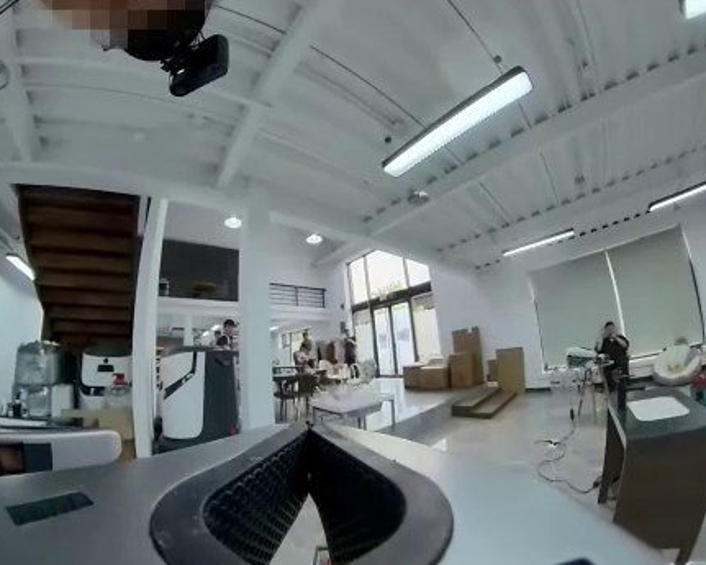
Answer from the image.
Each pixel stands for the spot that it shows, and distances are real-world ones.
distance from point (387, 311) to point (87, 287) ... 5.89 metres
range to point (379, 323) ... 6.37 metres
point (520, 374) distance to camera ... 4.43 metres
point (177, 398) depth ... 1.62 metres
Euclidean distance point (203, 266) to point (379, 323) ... 5.24 metres
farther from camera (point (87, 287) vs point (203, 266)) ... point (203, 266)
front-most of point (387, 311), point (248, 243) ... point (248, 243)
